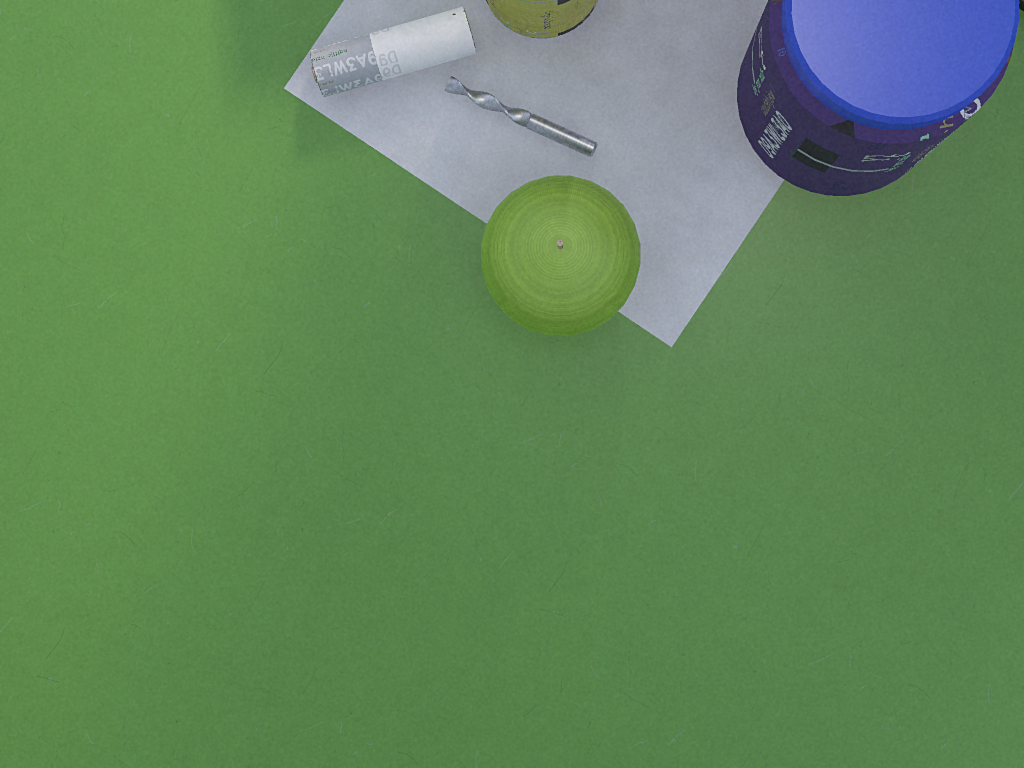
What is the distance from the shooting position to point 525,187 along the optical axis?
69.9cm

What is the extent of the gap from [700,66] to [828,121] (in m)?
0.140

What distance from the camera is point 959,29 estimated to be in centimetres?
59.6

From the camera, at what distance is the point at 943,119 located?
0.605 m

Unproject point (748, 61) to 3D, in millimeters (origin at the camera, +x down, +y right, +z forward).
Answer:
(-132, 97, 691)

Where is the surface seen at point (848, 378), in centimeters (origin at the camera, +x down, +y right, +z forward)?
(-0.2, 14.7, 73.5)

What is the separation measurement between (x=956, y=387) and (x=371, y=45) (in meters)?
0.294

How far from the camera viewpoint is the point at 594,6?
73.9 cm

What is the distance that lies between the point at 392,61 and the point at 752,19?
0.525 ft

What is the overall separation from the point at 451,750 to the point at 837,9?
35.1 centimetres

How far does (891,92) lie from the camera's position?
596 mm

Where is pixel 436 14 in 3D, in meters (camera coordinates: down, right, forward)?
(-0.161, -0.033, 0.734)

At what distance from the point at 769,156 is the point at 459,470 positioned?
0.190 metres

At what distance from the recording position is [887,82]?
596mm

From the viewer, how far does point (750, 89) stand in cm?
69.0

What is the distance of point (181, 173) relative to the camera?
0.750 metres

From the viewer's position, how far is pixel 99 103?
753 mm

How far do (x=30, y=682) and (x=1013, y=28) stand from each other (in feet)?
1.599
